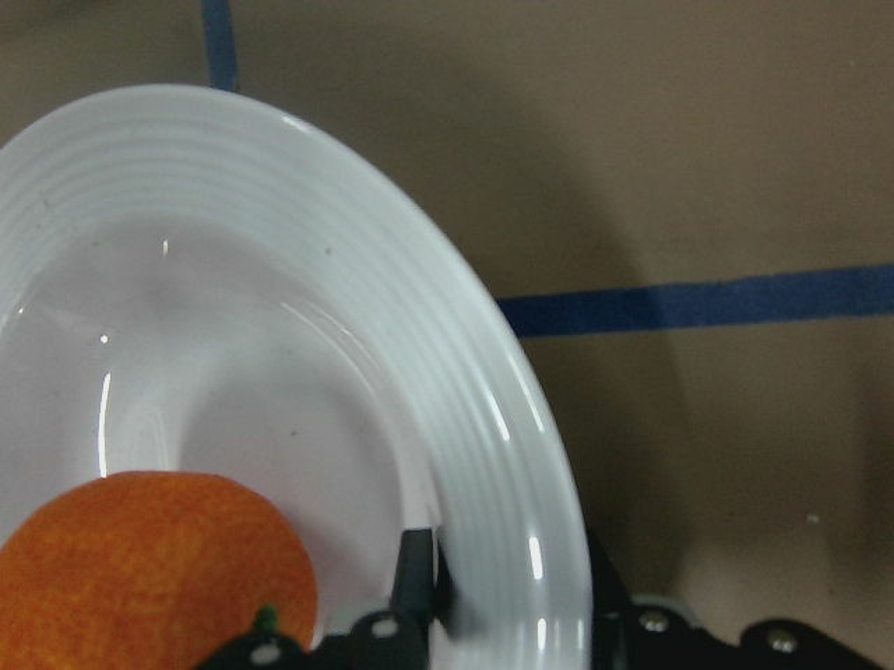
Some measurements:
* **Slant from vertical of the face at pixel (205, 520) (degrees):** 3
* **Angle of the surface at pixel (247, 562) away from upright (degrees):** 2
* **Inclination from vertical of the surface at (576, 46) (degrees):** 90
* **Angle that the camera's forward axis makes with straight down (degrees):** 24
